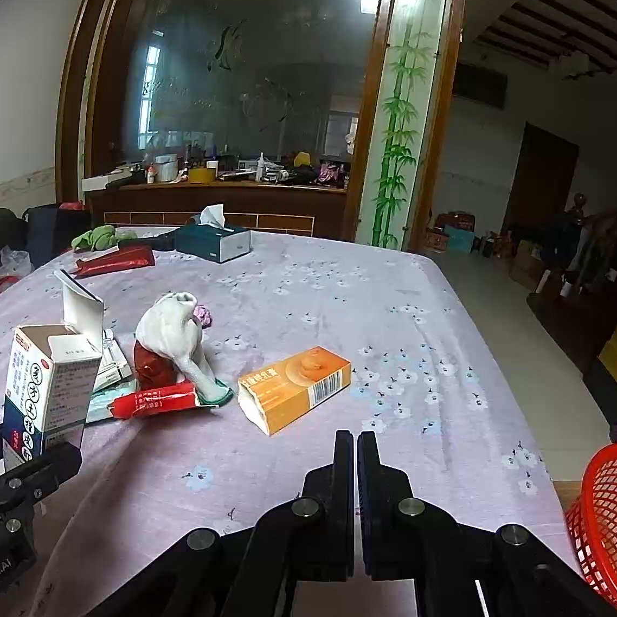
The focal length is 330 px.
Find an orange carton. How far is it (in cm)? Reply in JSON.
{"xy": [295, 389], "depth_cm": 27.9}
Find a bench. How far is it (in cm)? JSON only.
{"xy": [409, 327], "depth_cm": 45.4}
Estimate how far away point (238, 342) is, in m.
0.37
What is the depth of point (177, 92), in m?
0.95
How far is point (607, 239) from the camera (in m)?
2.35
